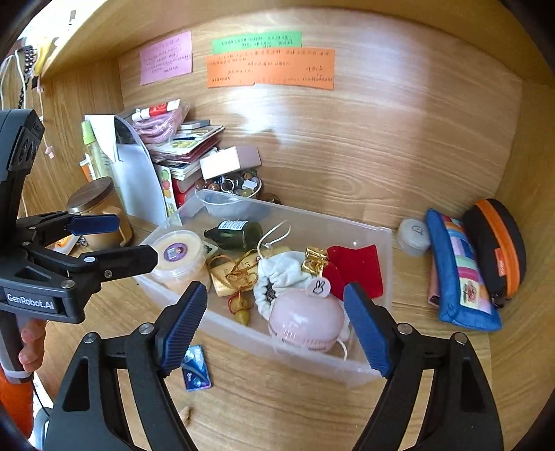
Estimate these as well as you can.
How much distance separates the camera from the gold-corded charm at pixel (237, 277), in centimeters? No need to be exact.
About 23 centimeters.
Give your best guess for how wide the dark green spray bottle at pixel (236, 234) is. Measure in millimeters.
Something like 38 millimeters.
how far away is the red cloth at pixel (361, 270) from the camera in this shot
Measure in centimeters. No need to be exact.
20 centimeters or so.
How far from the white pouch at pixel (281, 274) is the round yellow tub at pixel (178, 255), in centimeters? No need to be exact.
Straight line: 11 centimeters.
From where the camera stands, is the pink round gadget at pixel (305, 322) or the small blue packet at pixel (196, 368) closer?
The pink round gadget is nearer.
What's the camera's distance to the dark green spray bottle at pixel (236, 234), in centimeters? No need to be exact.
Its depth is about 26 centimeters.
